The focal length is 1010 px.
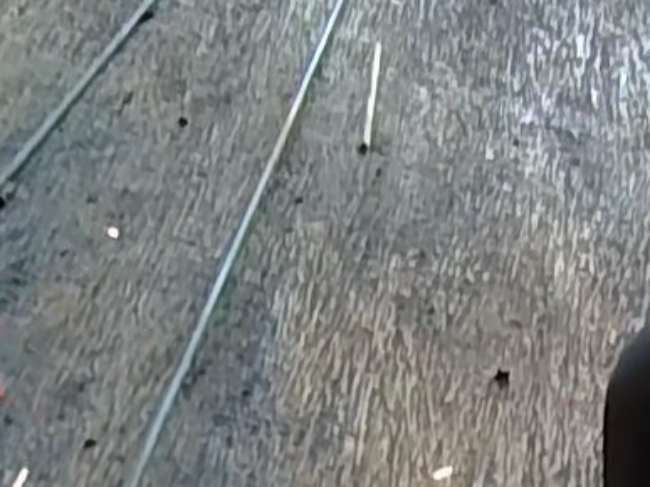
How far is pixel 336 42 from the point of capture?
56.54 inches

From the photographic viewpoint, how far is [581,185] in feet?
3.79

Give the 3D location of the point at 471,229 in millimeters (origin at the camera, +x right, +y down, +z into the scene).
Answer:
(162, -16, 1114)

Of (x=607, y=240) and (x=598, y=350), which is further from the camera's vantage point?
(x=607, y=240)

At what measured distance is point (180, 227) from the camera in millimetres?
1166

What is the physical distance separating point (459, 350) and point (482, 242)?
0.495 feet

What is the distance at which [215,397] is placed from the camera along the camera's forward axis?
3.204ft

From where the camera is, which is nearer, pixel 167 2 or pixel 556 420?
pixel 556 420

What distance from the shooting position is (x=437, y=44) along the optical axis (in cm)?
141.4

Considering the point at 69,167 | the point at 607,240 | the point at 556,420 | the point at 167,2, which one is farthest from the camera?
the point at 167,2

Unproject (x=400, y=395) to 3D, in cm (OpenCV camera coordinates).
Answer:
(7.2, 14.4, 95.9)

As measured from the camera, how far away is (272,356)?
3.301 feet

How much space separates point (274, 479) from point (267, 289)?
0.23 metres

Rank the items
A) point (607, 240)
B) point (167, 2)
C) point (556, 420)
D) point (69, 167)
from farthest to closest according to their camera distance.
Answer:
point (167, 2) → point (69, 167) → point (607, 240) → point (556, 420)

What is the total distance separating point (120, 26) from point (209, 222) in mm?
475

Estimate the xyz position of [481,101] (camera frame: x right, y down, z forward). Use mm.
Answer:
(203, -185, 1301)

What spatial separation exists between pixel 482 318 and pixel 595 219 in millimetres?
199

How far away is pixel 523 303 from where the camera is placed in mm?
1027

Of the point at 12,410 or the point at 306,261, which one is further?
the point at 306,261

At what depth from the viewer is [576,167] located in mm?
1177

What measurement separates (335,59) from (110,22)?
344 mm

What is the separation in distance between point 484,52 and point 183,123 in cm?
41.0

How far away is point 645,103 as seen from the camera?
1279 millimetres
